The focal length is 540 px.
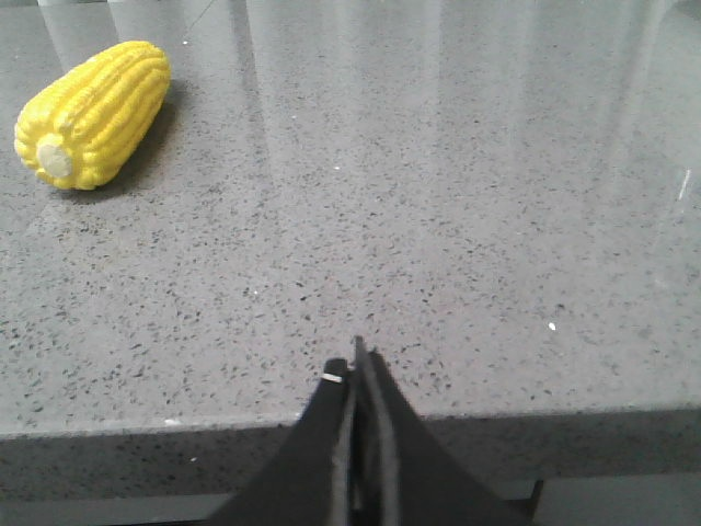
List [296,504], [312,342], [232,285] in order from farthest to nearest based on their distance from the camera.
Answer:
[232,285]
[312,342]
[296,504]

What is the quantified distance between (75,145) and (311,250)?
0.127 m

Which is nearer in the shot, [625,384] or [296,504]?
[296,504]

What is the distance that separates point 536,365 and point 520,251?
0.209ft

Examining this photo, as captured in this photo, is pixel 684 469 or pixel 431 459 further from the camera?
pixel 684 469

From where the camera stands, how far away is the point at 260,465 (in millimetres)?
171

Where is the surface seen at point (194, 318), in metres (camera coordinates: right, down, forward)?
(-0.058, 0.026, 0.204)

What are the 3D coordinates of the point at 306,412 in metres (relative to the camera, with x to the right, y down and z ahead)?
(-0.007, 0.027, 0.089)

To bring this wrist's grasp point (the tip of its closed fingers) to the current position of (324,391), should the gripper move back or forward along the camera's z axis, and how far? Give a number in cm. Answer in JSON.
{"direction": "back", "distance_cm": 2.1}

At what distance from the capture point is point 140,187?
28.7 cm

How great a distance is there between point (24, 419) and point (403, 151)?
221 mm

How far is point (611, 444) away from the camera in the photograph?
0.170 metres

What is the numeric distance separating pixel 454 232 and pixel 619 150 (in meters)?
0.125

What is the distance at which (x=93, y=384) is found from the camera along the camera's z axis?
0.181 meters

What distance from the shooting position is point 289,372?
181 mm

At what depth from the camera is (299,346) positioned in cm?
19.0

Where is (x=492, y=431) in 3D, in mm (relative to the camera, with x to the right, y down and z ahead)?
(45, 56, 167)

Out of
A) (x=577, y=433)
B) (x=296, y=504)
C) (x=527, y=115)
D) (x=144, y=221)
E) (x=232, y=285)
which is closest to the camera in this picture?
(x=296, y=504)

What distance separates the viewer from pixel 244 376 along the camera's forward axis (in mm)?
180

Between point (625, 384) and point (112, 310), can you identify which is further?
point (112, 310)

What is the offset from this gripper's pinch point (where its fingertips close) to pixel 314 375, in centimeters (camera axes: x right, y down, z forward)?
(-1.4, 1.0, 6.3)

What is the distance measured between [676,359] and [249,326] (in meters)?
0.146

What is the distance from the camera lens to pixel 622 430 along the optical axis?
16.7cm

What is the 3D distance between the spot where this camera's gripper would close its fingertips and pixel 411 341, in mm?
76

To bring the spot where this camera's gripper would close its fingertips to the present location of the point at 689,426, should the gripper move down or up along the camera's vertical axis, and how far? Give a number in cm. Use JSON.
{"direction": "down", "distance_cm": 2.2}

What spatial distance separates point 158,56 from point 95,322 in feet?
0.744

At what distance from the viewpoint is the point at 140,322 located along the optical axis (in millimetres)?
203
